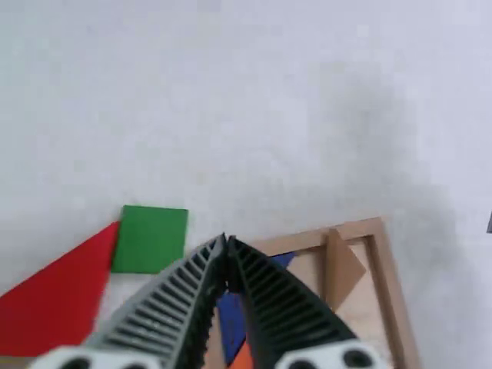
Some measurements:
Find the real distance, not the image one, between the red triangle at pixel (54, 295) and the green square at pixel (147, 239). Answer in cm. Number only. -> 5.3
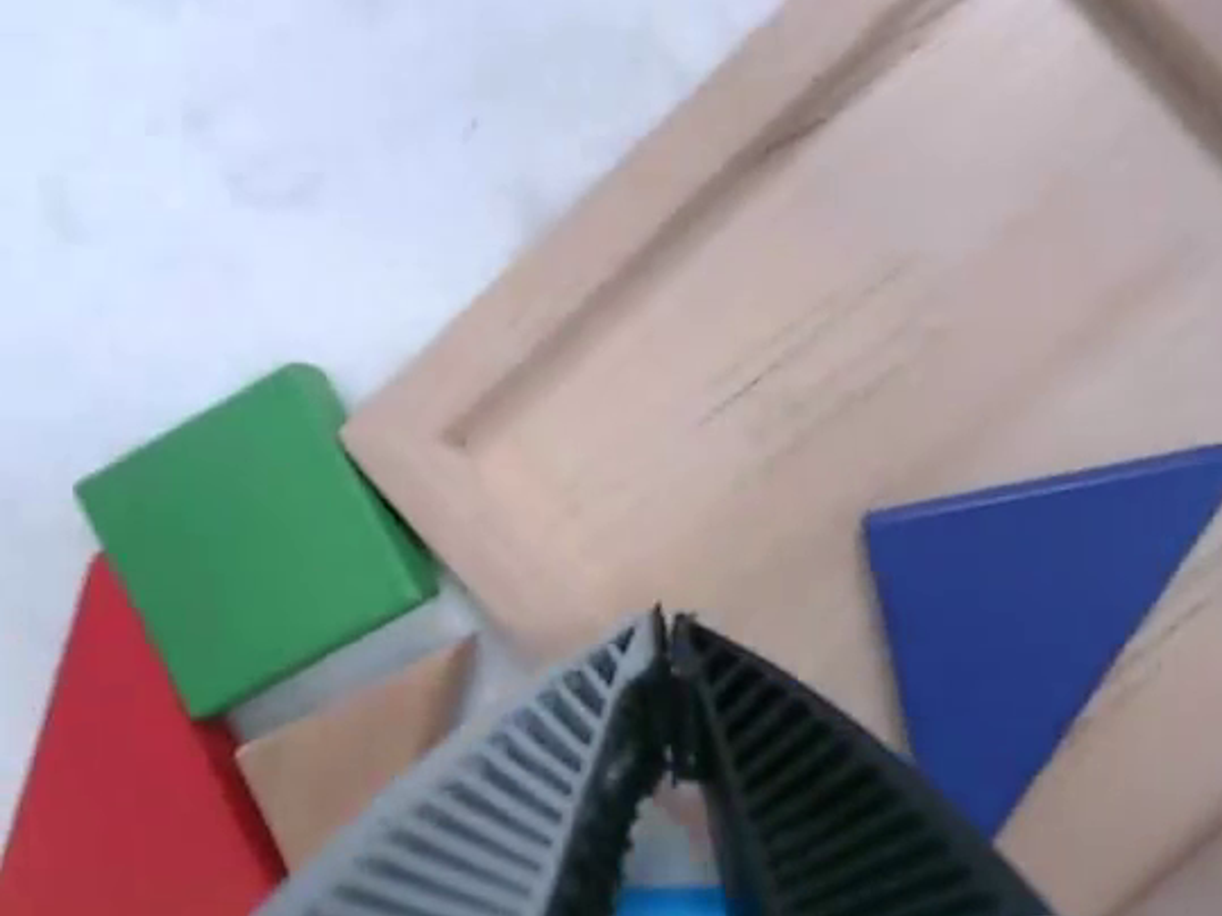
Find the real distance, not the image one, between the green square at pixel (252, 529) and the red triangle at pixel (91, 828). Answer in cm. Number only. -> 4.6
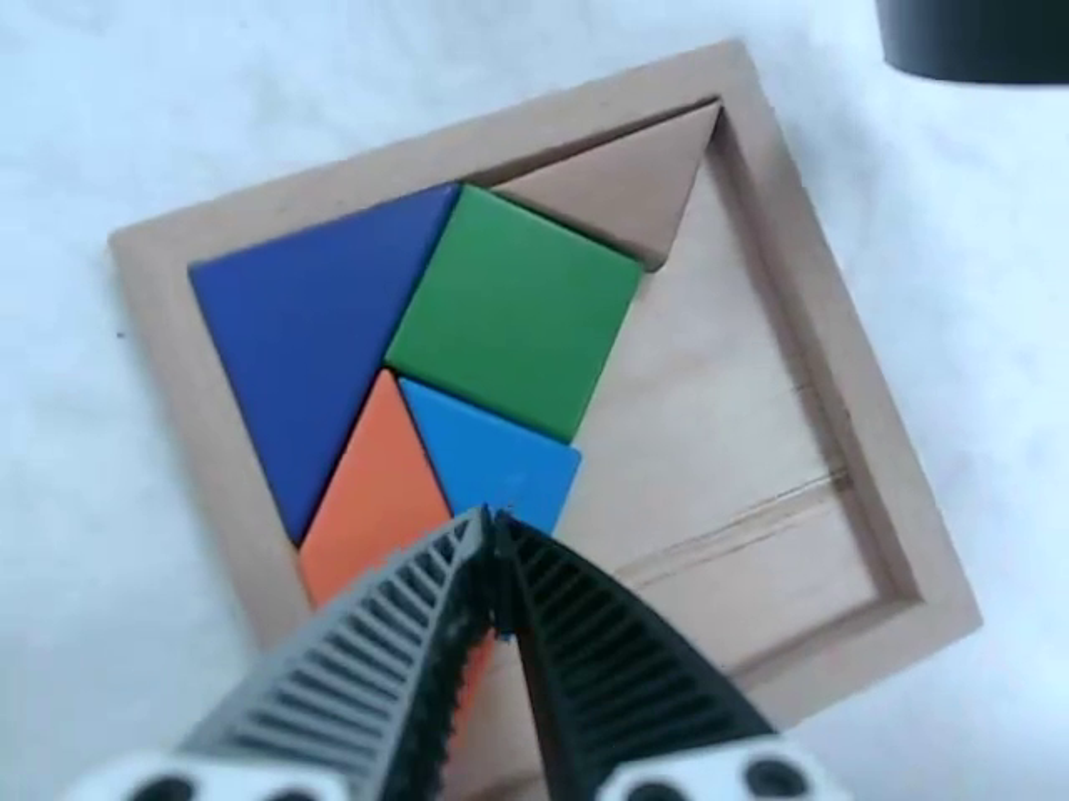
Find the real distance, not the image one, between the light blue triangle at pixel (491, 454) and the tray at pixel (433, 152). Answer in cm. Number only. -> 5.7
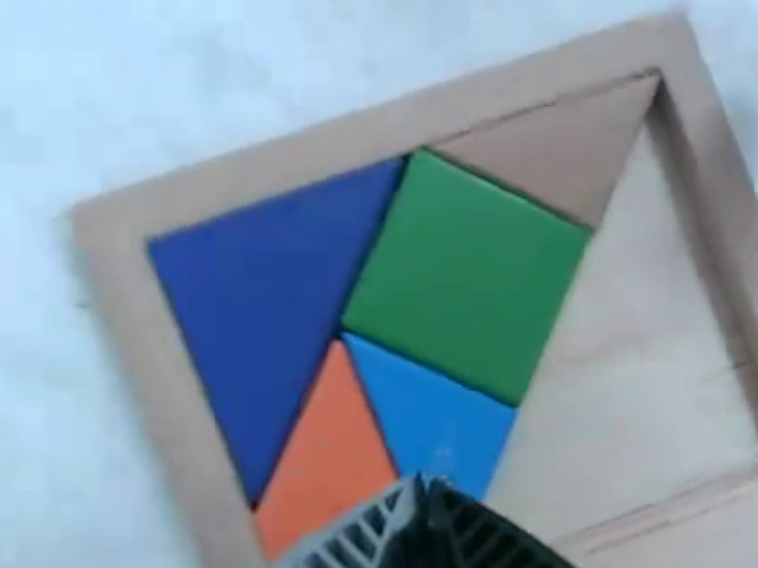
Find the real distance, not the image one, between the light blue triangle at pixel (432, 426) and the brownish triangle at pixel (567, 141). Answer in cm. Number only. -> 6.0
